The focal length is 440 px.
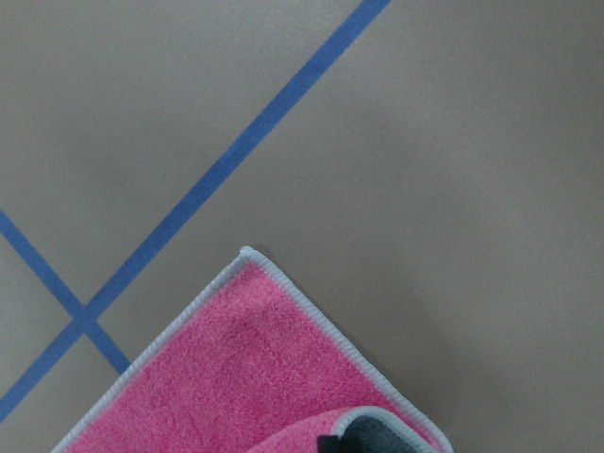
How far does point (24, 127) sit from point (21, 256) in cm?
7.4

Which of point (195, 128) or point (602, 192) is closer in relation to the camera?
point (602, 192)

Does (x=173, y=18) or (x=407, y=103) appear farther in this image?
(x=173, y=18)

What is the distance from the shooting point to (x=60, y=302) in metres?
0.245

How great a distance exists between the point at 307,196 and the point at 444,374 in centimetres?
10.6

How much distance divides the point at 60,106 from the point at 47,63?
0.085ft

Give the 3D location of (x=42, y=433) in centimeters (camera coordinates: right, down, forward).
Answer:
(-15.0, 12.1, 25.0)

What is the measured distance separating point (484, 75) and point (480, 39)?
0.055 ft

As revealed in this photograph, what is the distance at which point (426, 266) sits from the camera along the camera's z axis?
20.3 cm

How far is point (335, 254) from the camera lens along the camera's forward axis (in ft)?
0.696

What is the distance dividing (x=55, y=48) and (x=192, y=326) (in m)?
0.172

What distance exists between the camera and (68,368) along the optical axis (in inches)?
9.65

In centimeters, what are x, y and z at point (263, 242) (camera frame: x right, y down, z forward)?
(-1.9, 0.9, 22.0)

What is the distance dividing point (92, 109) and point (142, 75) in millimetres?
35

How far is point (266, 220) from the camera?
0.219 metres

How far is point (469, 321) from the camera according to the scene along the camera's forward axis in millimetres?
200

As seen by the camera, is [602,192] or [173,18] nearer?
[602,192]

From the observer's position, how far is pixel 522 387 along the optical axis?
0.642ft

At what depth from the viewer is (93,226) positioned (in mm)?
240

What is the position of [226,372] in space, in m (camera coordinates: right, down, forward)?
(-0.039, 0.076, 0.224)

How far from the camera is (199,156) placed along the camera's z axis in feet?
0.740
